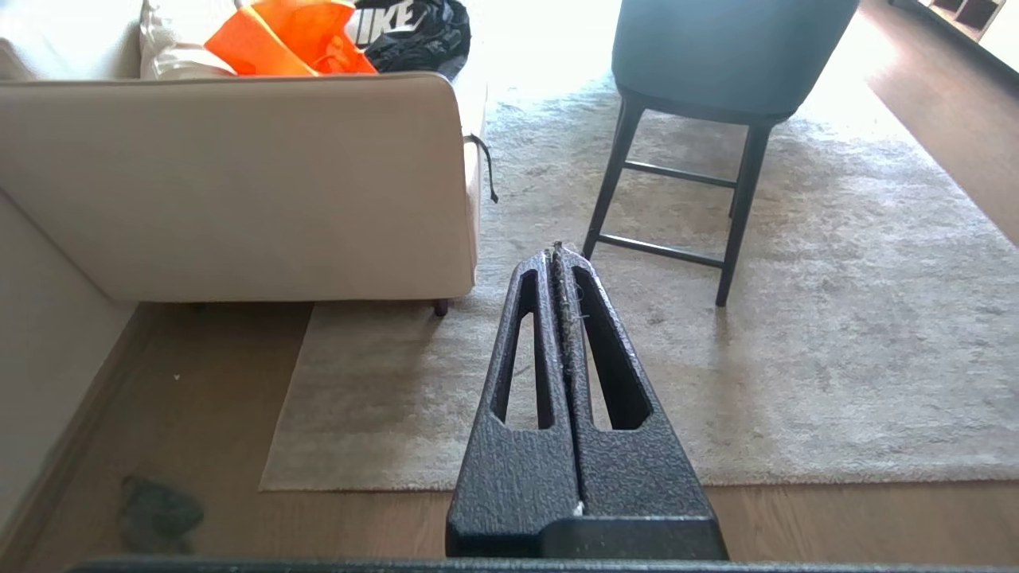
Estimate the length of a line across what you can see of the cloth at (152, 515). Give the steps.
Actual size ≈ 17.0 cm
Edge pixels: (120, 512), (203, 520)
Size in the image = √((203 − 120)² + (520 − 512)²) = 83 px
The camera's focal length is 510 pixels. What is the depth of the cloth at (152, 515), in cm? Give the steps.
Depth = focal length × actual size / size in the image = 510 × 17.0 / 83 = 104.5 cm
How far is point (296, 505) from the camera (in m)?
1.02
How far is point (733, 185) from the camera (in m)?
1.45
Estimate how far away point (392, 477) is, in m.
1.05
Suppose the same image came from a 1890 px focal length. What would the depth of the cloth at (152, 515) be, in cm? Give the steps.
Depth = focal length × actual size / size in the image = 1890 × 17.0 / 83 = 387.1 cm
